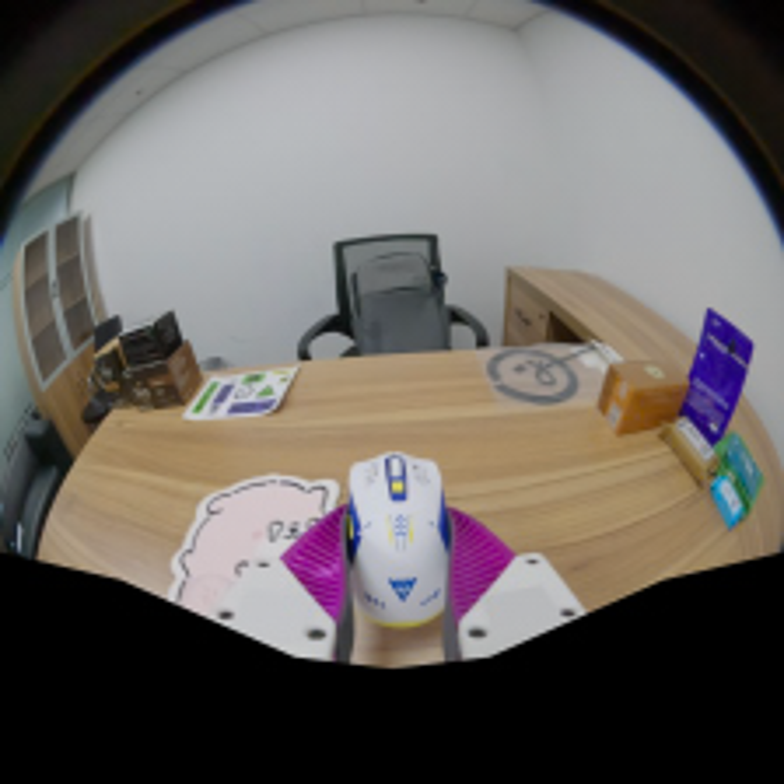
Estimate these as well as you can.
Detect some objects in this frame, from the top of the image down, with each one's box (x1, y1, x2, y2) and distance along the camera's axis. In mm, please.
black office chair: [298, 234, 490, 360]; 1137 mm
brown box: [122, 340, 203, 410]; 455 mm
white printed paper: [182, 368, 298, 420]; 494 mm
pink cartoon mouse pad: [168, 476, 340, 616]; 284 mm

